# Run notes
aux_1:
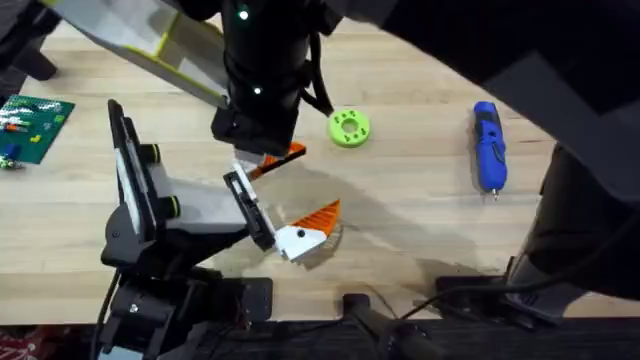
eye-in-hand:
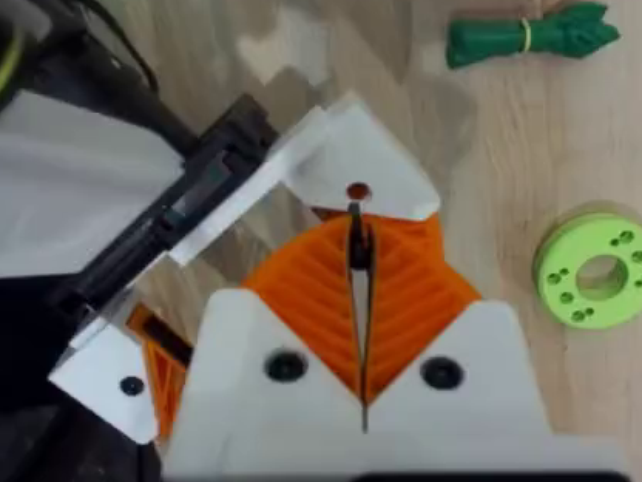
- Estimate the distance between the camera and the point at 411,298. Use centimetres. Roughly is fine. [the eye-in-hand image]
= 17
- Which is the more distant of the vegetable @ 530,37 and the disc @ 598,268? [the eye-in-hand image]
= disc
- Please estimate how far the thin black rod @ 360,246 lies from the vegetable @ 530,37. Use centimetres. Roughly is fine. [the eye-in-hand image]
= 23
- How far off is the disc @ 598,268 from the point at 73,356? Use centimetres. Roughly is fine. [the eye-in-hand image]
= 35
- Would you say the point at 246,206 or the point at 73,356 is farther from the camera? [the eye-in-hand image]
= point at 73,356
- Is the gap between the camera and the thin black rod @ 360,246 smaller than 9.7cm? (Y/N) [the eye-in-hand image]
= N
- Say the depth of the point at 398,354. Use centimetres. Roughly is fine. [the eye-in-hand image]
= 15
